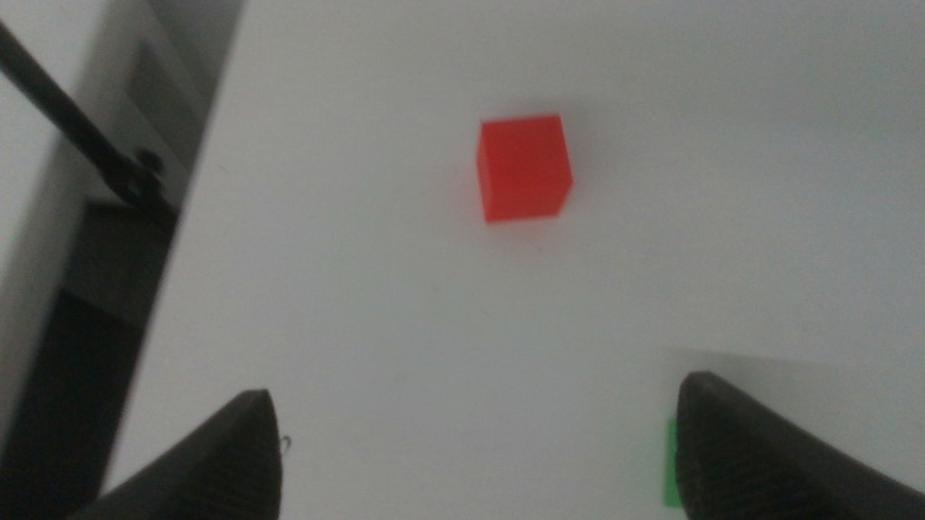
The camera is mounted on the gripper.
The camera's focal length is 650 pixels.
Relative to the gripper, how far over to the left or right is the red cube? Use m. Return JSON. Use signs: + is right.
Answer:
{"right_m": 0.033}
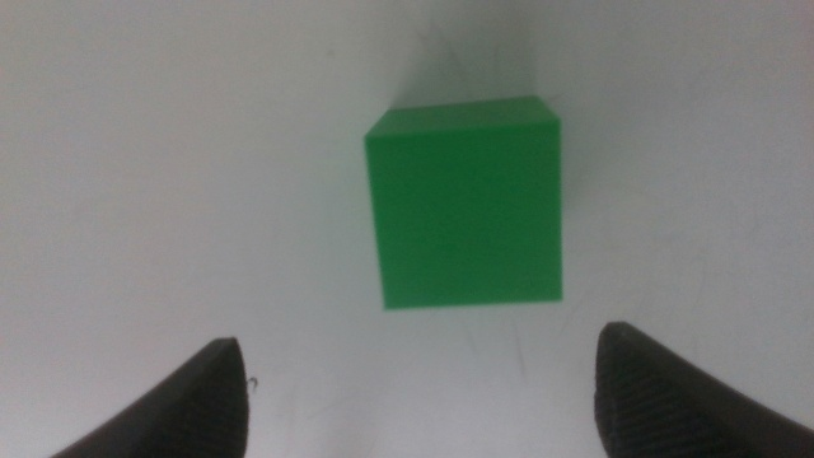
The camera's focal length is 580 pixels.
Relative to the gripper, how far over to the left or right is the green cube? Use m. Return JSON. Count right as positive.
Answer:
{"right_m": 0.011}
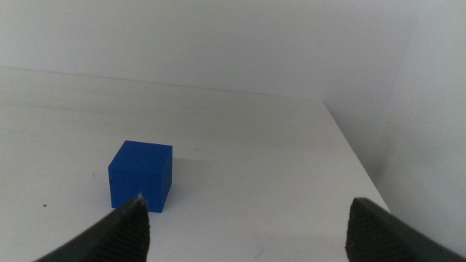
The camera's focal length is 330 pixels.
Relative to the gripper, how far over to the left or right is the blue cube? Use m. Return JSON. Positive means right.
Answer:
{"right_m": -0.094}
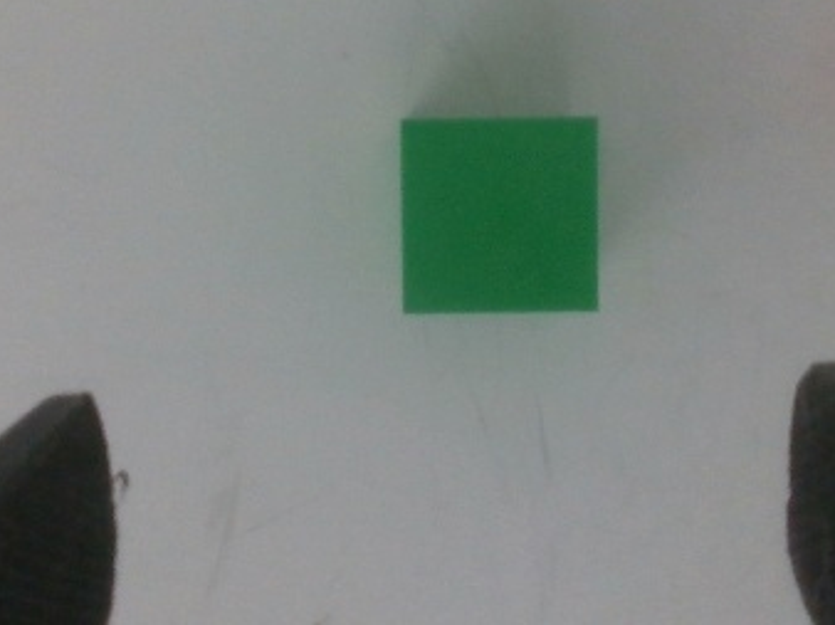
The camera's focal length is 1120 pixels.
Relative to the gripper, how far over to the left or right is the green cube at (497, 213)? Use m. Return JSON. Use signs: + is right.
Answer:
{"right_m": 0.014}
